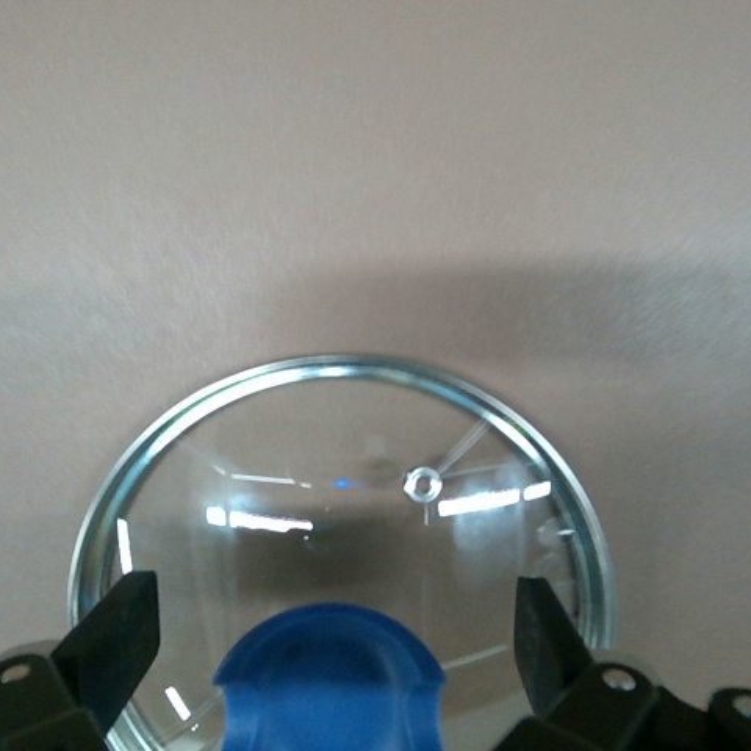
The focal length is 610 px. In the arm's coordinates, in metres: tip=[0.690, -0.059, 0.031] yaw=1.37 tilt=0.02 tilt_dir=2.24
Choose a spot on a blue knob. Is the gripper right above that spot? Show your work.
Blue knob: pixel (332, 695)
Spot straight below the gripper: (337, 611)
Error right in the image ≈ 0.000 m
Error up in the image ≈ -0.007 m
Image right, in the arm's axes = (cos(yaw), sin(yaw)) = (cos(1.37), sin(1.37)) = (0.199, 0.980)
Image up, in the arm's axes = (-sin(yaw), cos(yaw)) = (-0.980, 0.199)
Move = error right × image right + error up × image up = 0.000 × (0.199, 0.980) + (-0.007) × (-0.980, 0.199) = (0.007, -0.001) m
New position = tip + move = (0.690, -0.059) + (0.007, -0.001) = (0.697, -0.060) m
Distance to move = √(0.007² + (-0.001)²) = 0.007 m
Lined up (within 0.02 m)? 0.007 < 0.02, so yes
